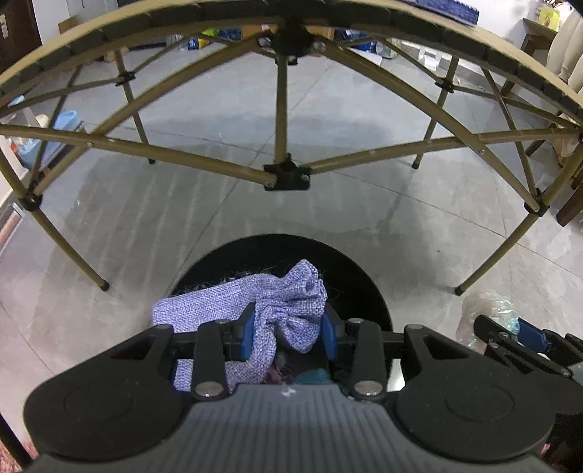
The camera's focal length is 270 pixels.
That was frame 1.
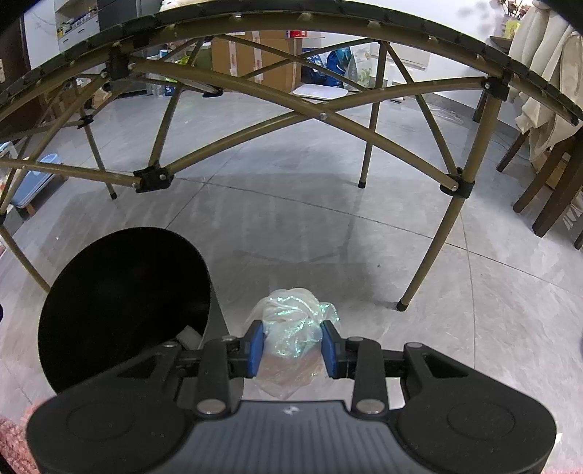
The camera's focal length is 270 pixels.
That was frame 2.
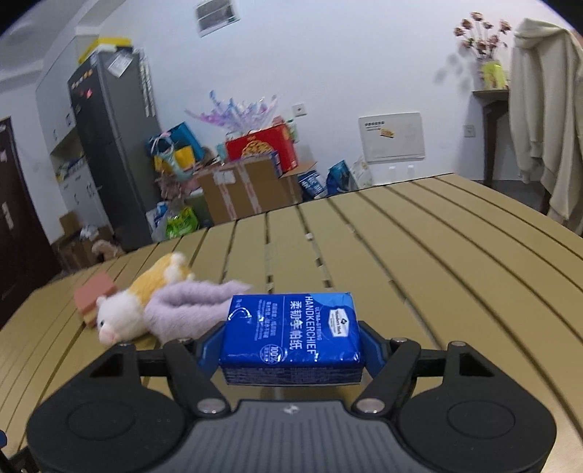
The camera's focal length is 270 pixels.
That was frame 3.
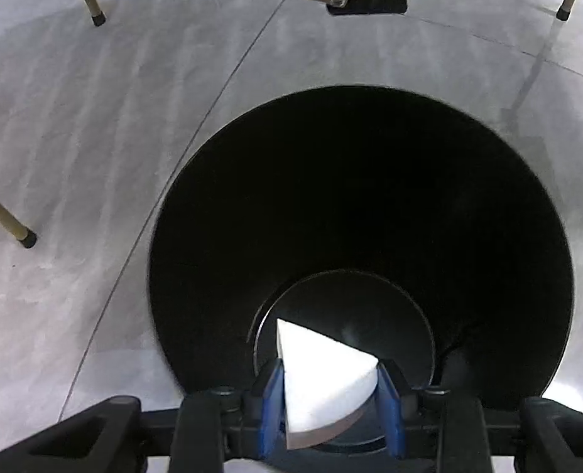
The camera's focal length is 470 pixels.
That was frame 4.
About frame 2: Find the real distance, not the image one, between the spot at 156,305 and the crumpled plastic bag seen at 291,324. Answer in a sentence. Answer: distance from the spot at 156,305 to the crumpled plastic bag seen at 291,324 is roughly 33.4 centimetres
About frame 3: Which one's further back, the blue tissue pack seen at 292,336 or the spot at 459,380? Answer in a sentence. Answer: As for the blue tissue pack seen at 292,336 and the spot at 459,380, the farther away is the blue tissue pack seen at 292,336.
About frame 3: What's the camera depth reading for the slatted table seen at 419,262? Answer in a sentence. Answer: The distance from the camera to the slatted table seen at 419,262 is 25.9 centimetres.
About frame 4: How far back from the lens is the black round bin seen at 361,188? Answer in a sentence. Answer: From where the picture was taken, the black round bin seen at 361,188 is about 34.7 centimetres away.
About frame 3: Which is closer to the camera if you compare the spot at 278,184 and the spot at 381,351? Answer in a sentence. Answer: Between the spot at 278,184 and the spot at 381,351, the one more in the foreground is the spot at 381,351.
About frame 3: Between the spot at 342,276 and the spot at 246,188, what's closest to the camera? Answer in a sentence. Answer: Of the spot at 342,276 and the spot at 246,188, the shallower in depth is the spot at 342,276.
